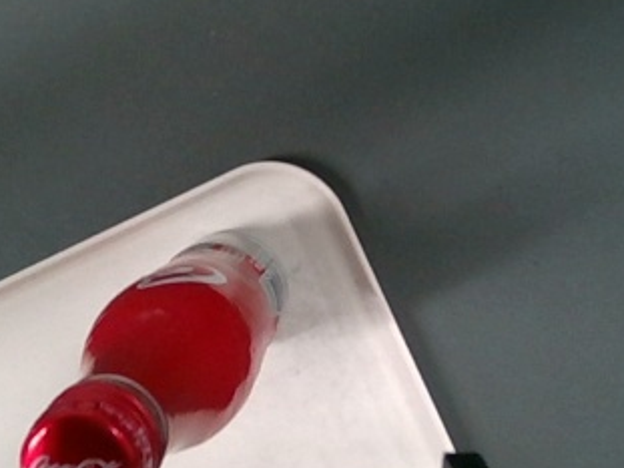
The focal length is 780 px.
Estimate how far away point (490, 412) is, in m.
0.33
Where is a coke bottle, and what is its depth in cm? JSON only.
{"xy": [175, 348], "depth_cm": 21.7}
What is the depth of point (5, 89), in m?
0.34
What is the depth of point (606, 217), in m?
0.32
